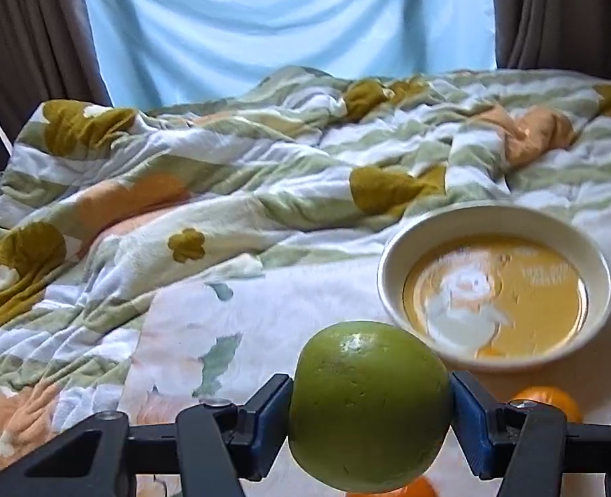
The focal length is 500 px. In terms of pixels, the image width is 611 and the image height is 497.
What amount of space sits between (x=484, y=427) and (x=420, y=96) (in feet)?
3.71

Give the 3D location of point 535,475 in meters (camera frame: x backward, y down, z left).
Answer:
(-0.069, 0.037, -0.037)

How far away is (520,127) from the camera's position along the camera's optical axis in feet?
3.21

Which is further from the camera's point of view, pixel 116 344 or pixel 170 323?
pixel 116 344

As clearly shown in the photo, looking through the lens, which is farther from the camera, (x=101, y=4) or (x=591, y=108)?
(x=101, y=4)

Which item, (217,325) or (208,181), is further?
(208,181)

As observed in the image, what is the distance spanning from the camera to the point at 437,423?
0.12 m

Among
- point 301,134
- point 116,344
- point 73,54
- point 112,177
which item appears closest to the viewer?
point 116,344

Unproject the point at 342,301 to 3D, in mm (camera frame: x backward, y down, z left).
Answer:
(-440, 47, -33)

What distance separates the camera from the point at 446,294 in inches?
16.29

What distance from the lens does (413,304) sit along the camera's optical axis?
411 millimetres

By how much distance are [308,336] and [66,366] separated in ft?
1.63

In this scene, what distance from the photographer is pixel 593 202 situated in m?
0.76

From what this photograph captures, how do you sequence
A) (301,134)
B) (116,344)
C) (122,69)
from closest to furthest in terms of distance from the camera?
(116,344) → (301,134) → (122,69)

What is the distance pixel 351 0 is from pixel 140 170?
2.975ft

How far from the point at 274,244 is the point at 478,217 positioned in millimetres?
436

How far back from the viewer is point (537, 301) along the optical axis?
38.4 cm

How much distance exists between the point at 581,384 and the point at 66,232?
3.081 feet

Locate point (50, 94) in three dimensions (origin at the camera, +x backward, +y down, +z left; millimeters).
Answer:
(-1392, -487, 823)

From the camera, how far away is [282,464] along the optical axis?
1.067 ft

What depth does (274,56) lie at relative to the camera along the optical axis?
1539 mm

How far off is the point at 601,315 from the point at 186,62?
1534 millimetres

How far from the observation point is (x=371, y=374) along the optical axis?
0.386 ft
